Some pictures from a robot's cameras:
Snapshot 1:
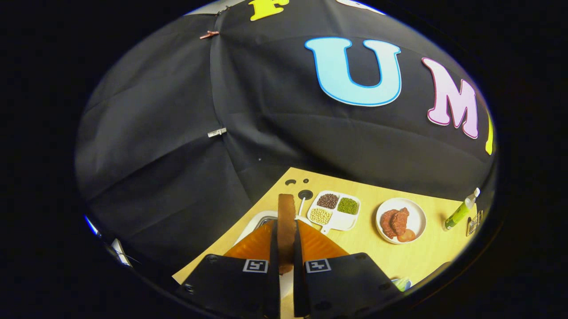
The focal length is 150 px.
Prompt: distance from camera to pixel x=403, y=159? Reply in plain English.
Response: Estimated at 44.0 centimeters.

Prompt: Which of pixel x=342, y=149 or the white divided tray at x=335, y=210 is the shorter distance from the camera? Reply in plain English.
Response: The closer one is the white divided tray at x=335, y=210.

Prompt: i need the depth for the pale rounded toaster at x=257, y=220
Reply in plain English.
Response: Roughly 26.7 centimeters from the viewpoint.

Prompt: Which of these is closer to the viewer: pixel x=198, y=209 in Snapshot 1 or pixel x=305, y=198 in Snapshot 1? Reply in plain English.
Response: It's pixel x=305, y=198 in Snapshot 1.

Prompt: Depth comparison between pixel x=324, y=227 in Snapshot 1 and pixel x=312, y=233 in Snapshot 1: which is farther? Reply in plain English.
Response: Looks like pixel x=324, y=227 in Snapshot 1.

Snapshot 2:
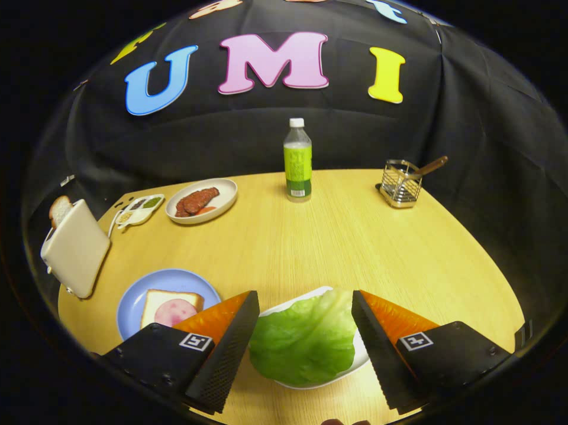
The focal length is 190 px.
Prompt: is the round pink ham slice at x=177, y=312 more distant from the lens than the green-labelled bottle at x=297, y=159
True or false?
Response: false

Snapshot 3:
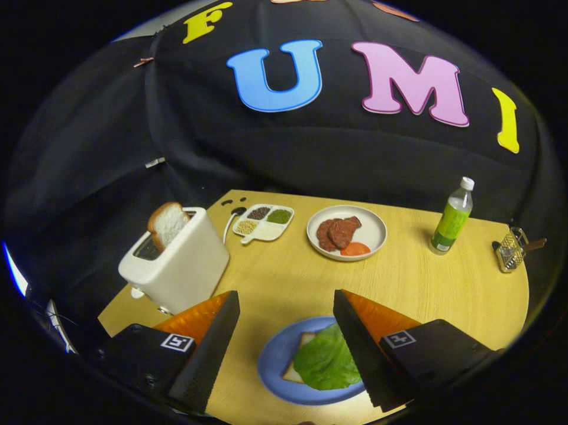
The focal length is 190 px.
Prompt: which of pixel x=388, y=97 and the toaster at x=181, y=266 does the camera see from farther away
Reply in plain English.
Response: It's pixel x=388, y=97.

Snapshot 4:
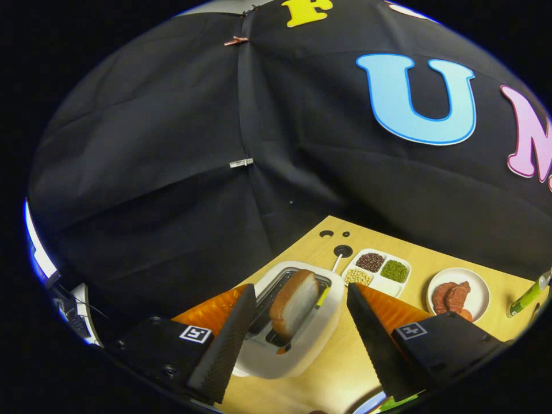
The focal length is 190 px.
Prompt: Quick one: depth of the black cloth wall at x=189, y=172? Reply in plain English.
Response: Roughly 63.1 centimeters.

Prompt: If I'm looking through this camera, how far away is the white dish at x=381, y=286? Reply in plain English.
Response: Estimated at 34.9 centimeters.

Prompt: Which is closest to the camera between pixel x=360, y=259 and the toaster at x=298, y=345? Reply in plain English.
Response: The toaster at x=298, y=345, by the look of it.

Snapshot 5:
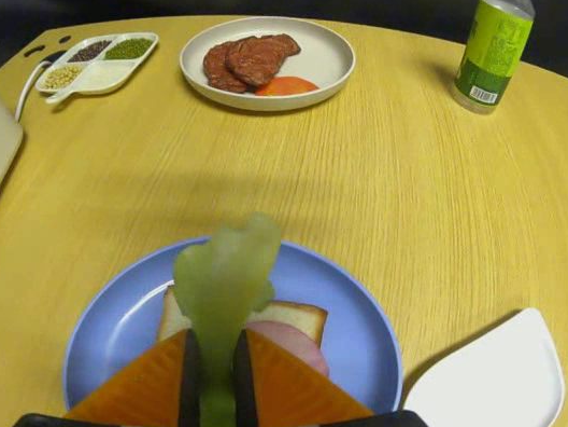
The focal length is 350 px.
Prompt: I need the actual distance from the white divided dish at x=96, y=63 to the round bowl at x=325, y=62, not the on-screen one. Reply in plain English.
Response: Around 30.4 centimeters, point to point.

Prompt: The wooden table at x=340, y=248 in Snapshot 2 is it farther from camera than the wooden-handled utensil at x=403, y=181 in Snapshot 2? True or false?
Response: false

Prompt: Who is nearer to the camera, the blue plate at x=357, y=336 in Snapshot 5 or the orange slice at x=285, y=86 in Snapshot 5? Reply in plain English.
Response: The blue plate is the nearer one.

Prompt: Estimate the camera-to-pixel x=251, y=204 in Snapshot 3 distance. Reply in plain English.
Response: Roughly 68.8 centimeters from the viewpoint.

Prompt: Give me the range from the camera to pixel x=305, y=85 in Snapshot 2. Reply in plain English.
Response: 51.0 centimeters or so.

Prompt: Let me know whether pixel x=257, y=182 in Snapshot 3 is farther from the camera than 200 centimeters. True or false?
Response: false

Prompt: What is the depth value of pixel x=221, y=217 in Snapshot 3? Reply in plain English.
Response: 64.4 centimeters from the camera.

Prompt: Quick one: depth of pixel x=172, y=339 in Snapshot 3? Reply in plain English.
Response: Looks like 6.0 centimeters.

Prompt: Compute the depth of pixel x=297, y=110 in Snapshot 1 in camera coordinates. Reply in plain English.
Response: That's 56.0 centimeters.

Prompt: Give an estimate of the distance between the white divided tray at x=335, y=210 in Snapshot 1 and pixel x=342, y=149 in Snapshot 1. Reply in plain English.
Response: The distance is about 28.3 centimeters.

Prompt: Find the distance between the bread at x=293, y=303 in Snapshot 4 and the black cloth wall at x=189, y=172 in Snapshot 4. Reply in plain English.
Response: About 62.2 centimeters.

